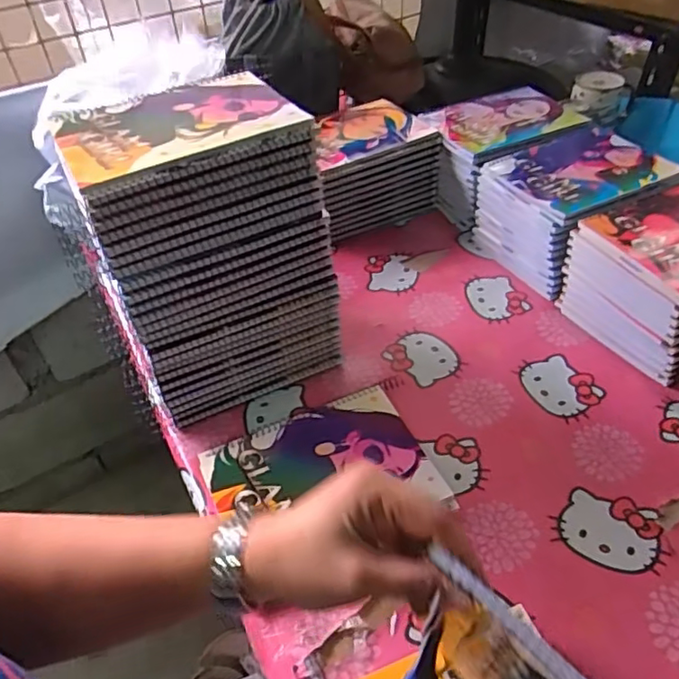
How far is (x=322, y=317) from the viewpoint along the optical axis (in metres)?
0.61

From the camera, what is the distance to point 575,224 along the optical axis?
0.66 m

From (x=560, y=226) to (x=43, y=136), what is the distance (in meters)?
0.74

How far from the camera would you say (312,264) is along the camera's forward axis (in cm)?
57.0

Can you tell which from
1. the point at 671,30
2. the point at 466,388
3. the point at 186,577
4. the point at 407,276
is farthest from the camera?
the point at 671,30

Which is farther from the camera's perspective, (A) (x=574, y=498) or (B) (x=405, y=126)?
(B) (x=405, y=126)

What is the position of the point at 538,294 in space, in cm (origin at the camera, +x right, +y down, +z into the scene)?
(24.9, -5.7, 73.1)

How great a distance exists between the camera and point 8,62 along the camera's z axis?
90.5 cm

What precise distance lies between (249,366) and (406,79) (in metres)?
0.69

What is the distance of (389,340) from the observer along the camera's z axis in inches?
27.37

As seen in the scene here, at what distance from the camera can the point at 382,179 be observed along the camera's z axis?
2.726ft

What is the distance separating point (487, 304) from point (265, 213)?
1.085 ft

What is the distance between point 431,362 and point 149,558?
16.22 inches

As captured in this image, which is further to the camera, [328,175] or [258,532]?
[328,175]

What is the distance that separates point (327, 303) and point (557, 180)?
1.112 feet

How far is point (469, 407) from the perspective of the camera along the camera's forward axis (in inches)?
24.30

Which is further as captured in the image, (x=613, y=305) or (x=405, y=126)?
(x=405, y=126)

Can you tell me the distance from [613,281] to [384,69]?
2.017ft

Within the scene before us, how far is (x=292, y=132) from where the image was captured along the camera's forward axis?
19.18 inches

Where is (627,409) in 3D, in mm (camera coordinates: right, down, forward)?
(296, 72, 602)

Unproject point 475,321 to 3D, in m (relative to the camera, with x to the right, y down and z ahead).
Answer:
(0.165, -0.021, 0.707)

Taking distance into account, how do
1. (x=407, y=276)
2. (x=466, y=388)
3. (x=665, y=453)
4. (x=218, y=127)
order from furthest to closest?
1. (x=407, y=276)
2. (x=466, y=388)
3. (x=665, y=453)
4. (x=218, y=127)

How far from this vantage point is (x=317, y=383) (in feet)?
2.15
